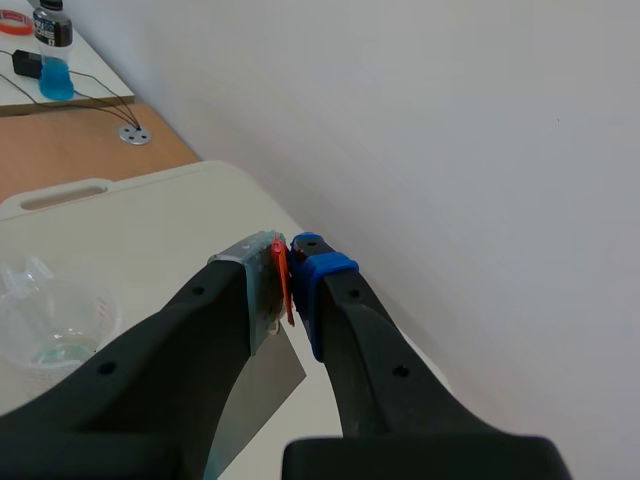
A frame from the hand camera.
i need the depth for pixel (x=183, y=29)
(in mm) Roughly is fine.
861 millimetres from the camera.
Given pixel (x=104, y=105) and pixel (x=469, y=237), return the one closer to the camera.
Pixel (x=469, y=237) is closer.
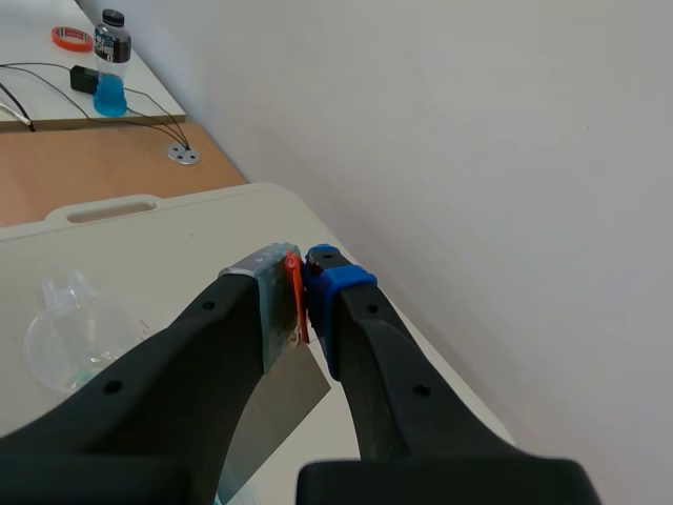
i need the depth for pixel (x=348, y=285)
(in mm) Roughly is fine.
102 millimetres from the camera.
Given pixel (x=626, y=117) and pixel (x=84, y=115), return the one closer to the camera.
Pixel (x=626, y=117) is closer.
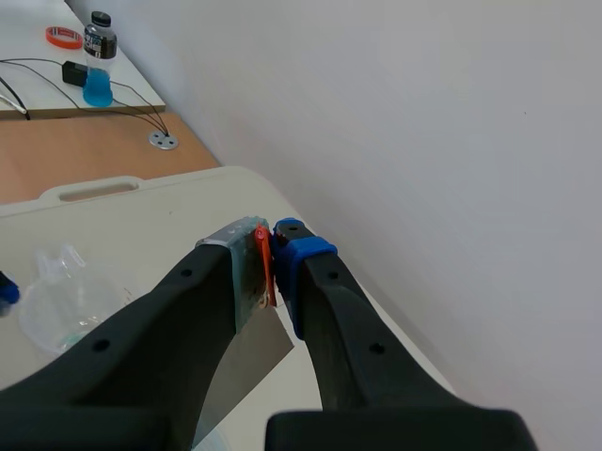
i need the depth for pixel (x=113, y=236)
(in mm) Roughly is fine.
466 millimetres from the camera.
Given pixel (x=487, y=75) and pixel (x=231, y=28), return the one closer to the camera.
Pixel (x=487, y=75) is closer.
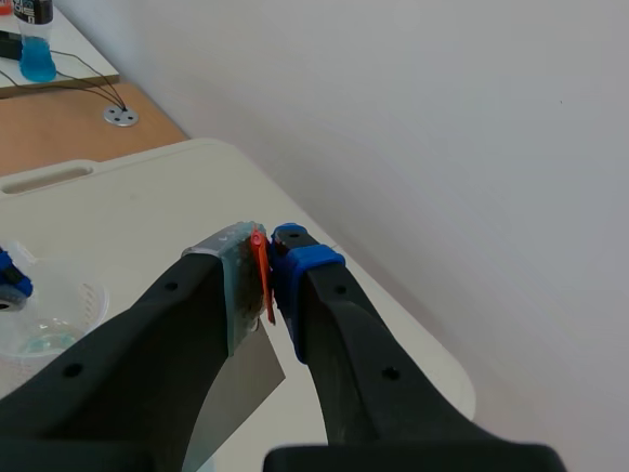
i need the depth for pixel (x=475, y=88)
(in mm) Roughly is fine.
545 millimetres from the camera.
Given pixel (x=601, y=194) and pixel (x=315, y=202), return the one closer to the camera.
Pixel (x=601, y=194) is closer.
